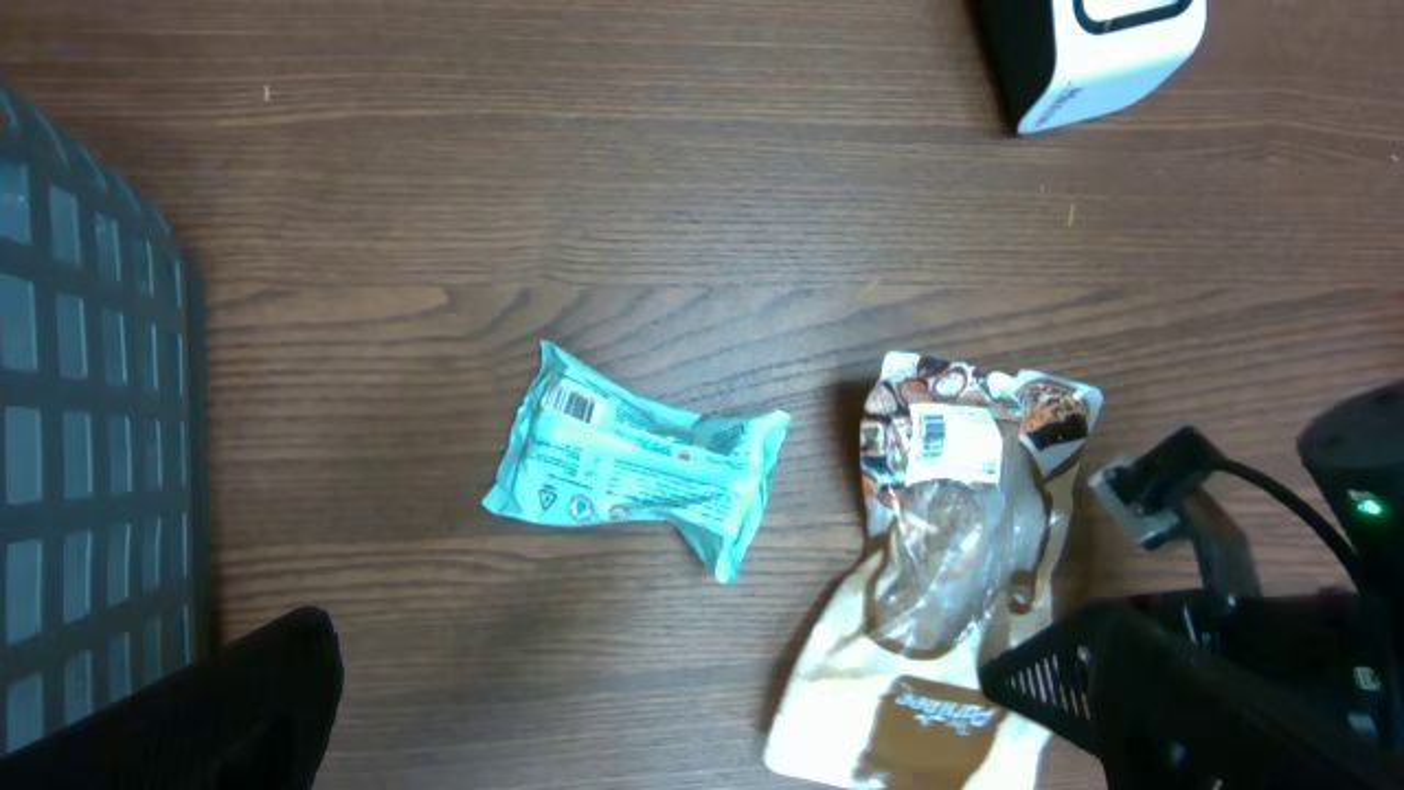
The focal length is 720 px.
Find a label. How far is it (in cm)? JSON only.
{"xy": [957, 442], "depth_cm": 35.5}
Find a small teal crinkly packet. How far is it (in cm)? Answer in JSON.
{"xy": [617, 459], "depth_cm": 32.7}
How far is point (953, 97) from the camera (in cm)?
40.3
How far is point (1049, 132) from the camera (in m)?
0.411
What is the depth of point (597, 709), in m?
0.348
